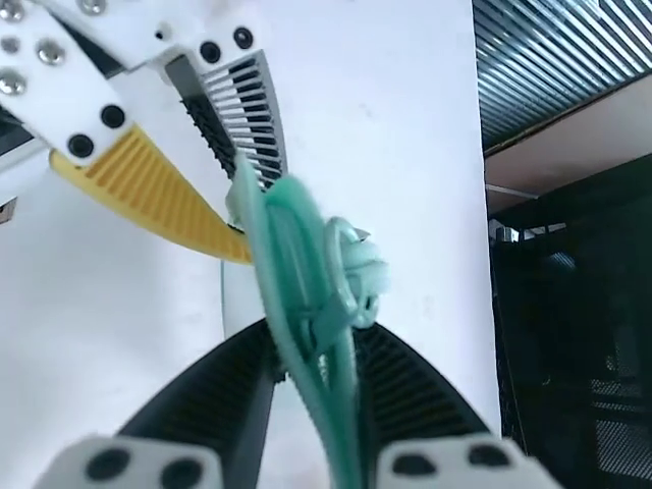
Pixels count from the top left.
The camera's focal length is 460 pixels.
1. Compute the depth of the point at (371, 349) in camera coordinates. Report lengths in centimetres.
11.5
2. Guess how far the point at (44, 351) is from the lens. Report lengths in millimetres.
284
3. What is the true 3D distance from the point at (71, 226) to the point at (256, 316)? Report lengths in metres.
0.149
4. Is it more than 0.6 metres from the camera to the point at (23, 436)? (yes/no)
No.
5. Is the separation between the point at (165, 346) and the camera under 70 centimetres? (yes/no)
Yes.
